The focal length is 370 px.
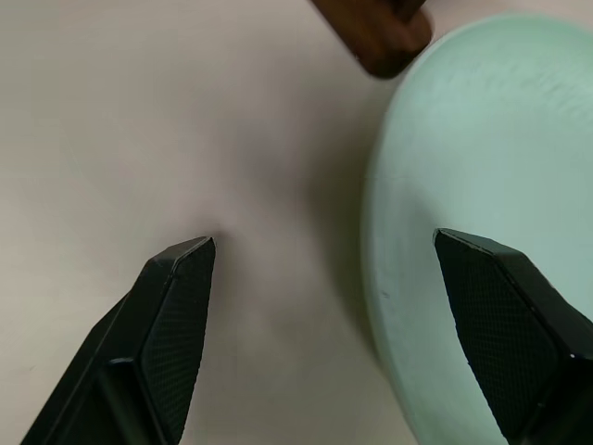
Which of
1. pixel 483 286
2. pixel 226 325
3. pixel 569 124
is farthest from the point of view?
pixel 569 124

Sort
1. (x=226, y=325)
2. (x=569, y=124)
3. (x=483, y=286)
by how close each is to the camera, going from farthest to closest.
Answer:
(x=569, y=124), (x=226, y=325), (x=483, y=286)

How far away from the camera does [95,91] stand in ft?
0.368

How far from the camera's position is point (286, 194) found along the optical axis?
0.406 feet

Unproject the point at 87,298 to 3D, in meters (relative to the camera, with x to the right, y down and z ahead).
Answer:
(-0.056, 0.021, 0.100)

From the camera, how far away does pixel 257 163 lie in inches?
4.85

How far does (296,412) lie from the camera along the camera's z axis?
109mm

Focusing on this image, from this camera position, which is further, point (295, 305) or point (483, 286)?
point (295, 305)

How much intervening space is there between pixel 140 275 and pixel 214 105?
0.071 meters

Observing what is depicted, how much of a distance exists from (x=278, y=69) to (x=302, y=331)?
0.307 ft

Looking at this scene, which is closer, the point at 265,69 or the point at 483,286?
the point at 483,286

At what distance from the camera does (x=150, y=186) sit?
11.1 cm

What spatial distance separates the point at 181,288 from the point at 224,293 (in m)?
0.037

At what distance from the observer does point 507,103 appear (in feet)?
0.515

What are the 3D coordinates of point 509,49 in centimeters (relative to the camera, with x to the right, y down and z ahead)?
(8.9, -7.0, 14.8)

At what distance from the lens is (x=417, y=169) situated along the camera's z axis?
13.1 cm

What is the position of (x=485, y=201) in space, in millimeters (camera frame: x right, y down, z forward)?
(77, -8, 145)

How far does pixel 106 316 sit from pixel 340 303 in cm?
7.5

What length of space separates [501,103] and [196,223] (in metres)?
0.137

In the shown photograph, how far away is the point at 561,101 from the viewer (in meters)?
0.166

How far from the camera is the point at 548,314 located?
62mm

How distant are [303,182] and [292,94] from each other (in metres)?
0.034
